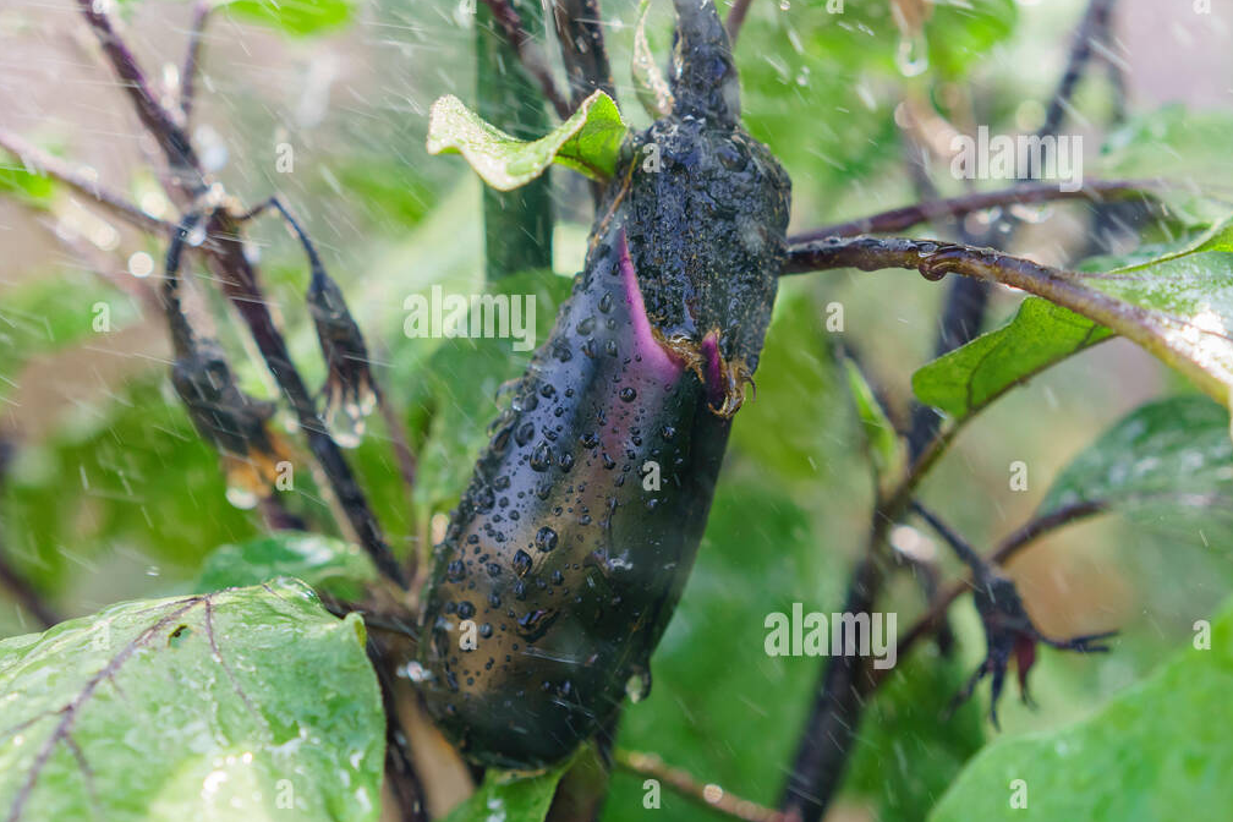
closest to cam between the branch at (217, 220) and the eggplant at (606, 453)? eggplant
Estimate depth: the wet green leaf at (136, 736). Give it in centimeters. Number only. 22.3
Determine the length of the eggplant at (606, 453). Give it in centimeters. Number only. 13.1
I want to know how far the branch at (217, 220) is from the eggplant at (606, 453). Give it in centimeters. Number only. 12.1
